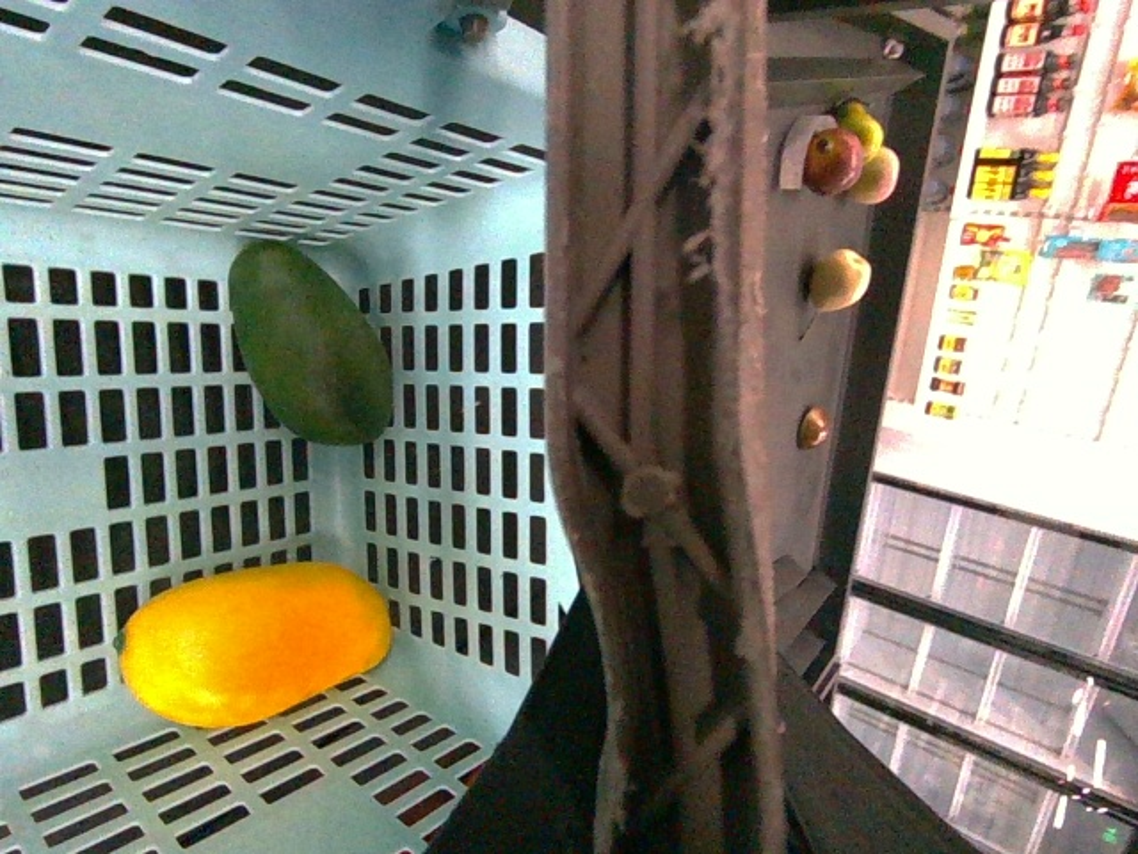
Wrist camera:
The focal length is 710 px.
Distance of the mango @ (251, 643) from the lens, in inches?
It's 11.7in away.
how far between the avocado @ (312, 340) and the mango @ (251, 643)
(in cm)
~13.1cm
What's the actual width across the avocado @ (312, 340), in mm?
Something like 56mm.
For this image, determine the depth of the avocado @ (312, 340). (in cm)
The depth is 30.4cm.
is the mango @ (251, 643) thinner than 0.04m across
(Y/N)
N
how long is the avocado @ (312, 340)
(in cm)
I'd say 9.8cm.
